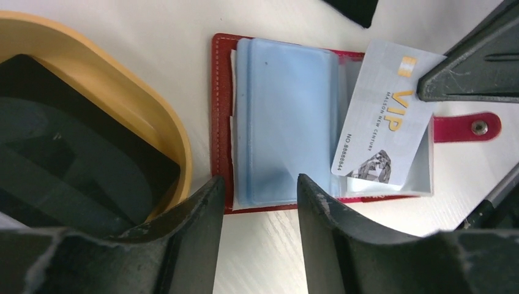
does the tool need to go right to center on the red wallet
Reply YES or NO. NO
